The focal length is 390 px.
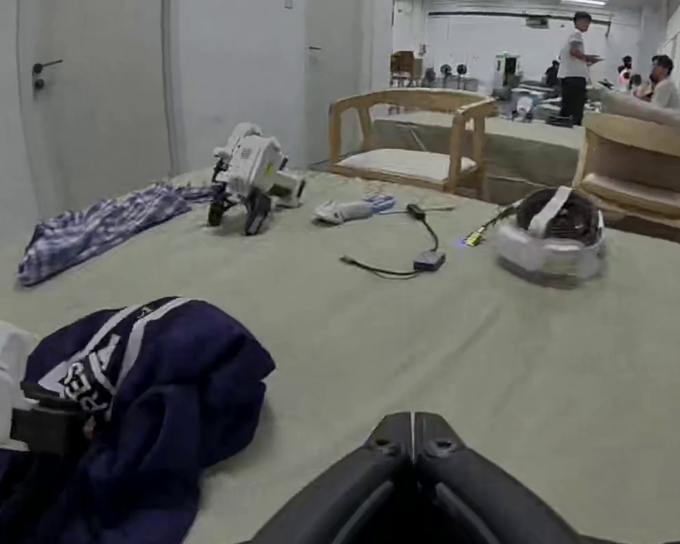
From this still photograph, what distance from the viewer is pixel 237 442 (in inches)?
13.26

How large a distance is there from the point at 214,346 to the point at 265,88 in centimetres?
260.4

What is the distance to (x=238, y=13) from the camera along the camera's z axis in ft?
6.874

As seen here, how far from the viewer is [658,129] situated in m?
0.868

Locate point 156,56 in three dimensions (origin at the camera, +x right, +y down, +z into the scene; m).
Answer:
(-1.094, -1.169, 1.848)

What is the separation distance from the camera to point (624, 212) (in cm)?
114.5

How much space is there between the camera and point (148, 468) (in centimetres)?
27.0

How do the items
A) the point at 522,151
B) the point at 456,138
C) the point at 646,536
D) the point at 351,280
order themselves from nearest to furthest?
the point at 646,536
the point at 351,280
the point at 456,138
the point at 522,151

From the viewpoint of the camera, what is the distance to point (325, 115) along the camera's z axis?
3.177 metres

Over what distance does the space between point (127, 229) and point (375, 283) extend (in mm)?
590

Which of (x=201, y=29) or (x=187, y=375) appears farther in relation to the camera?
(x=201, y=29)

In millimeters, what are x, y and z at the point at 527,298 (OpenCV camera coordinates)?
(275, 42, 526)

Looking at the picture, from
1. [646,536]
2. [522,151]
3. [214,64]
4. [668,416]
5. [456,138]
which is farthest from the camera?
[214,64]

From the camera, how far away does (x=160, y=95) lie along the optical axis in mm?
1967

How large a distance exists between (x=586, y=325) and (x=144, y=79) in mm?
2311

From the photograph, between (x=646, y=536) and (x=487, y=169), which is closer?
(x=646, y=536)

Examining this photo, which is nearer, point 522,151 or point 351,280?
point 351,280

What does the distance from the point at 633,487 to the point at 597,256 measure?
50.5 centimetres

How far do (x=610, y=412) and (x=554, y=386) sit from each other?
69 millimetres

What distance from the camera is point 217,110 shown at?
2.275m

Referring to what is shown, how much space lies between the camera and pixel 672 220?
1025 mm

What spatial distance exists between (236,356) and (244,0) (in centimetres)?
258.2

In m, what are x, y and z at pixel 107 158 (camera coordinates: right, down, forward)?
(-1.295, -0.581, 1.849)
